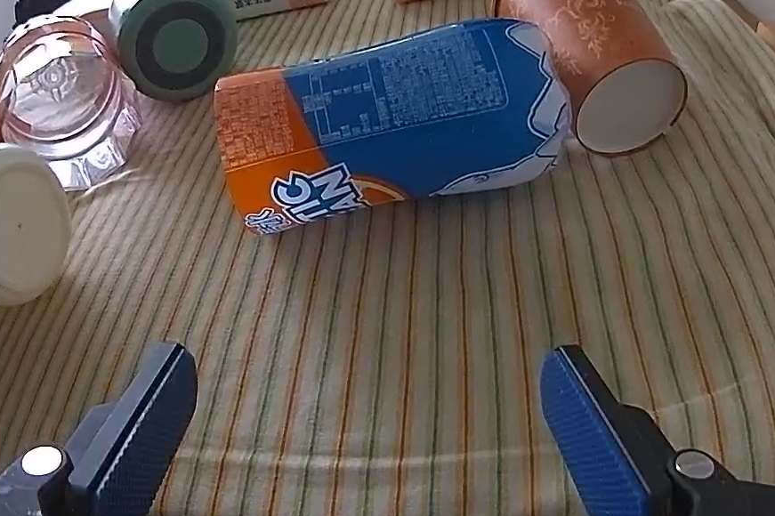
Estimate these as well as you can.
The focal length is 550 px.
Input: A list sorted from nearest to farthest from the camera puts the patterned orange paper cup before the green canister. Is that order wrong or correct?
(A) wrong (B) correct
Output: (B)
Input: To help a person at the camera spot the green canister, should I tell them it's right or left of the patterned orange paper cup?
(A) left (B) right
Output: (A)
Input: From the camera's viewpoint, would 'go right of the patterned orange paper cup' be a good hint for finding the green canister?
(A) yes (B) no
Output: (B)
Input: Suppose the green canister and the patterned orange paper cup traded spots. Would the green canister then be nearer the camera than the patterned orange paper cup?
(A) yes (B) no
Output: (A)
